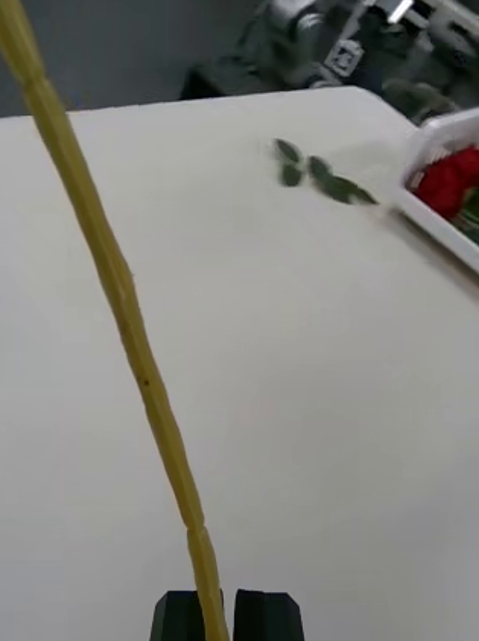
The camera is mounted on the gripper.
Point (192, 293) nearer to the lens than point (154, 146)?
yes
Point (289, 523) nearer to the lens than point (248, 328)?
yes
Point (178, 244) nearer to the lens than point (368, 117)?
yes
What's the camera's distance to point (104, 183)?
56.3 centimeters
What is the Euclidean distance between point (289, 523) and point (104, 183)?
35.2 centimeters
